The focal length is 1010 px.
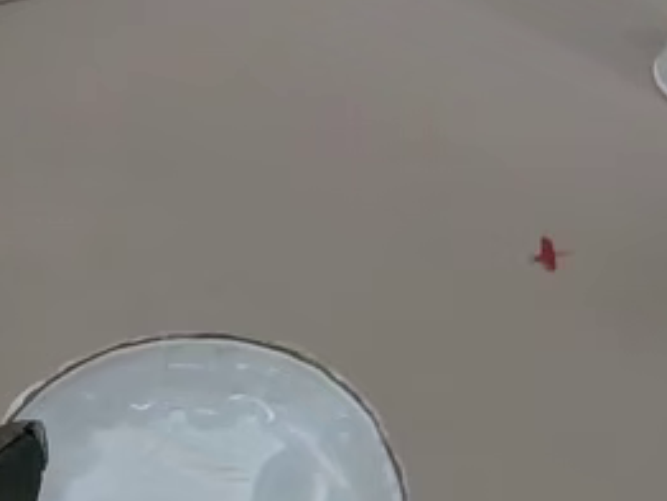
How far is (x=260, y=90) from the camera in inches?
14.01

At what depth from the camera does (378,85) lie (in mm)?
369

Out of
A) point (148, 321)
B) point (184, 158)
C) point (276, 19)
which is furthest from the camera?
point (276, 19)

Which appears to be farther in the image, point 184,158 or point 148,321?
point 184,158

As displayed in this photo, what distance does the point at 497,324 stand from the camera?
27.4cm

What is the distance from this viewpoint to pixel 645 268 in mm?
303

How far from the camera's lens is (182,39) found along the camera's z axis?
0.38 m

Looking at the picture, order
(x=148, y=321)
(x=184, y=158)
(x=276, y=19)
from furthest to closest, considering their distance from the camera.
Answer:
(x=276, y=19) > (x=184, y=158) > (x=148, y=321)

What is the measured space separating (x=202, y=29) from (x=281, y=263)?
137 millimetres

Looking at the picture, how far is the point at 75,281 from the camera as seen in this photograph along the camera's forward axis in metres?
0.27

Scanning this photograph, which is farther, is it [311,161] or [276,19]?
[276,19]

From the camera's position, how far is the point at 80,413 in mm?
123

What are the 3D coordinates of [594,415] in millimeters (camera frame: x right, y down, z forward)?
(65, 41, 249)

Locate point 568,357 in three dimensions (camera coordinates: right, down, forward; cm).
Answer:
(6.2, 2.8, 26.7)

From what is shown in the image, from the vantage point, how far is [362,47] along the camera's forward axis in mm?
390

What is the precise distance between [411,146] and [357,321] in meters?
0.09

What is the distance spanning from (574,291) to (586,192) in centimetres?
5.4

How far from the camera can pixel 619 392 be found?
10.14 inches

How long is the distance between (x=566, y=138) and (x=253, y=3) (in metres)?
0.14

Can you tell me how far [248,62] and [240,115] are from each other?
0.118ft

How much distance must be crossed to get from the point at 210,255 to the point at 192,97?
8.5 cm

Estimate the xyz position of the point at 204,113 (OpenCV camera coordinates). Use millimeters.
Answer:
(-43, -45, 340)
